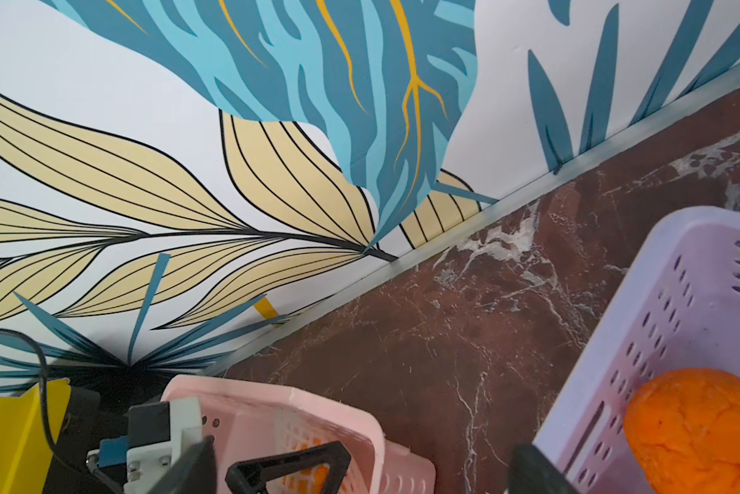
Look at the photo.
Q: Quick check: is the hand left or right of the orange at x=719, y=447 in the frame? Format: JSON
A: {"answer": "left"}
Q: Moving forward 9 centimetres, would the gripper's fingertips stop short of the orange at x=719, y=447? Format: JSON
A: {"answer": false}
